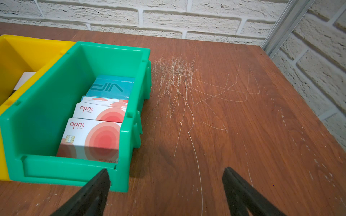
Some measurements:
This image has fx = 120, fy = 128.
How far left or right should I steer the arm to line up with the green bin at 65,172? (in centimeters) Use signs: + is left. 9.8
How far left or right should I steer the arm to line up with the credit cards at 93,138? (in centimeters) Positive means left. 9.7
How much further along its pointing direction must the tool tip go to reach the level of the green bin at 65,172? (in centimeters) 1.3
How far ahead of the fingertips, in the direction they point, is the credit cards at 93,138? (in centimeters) 5.9
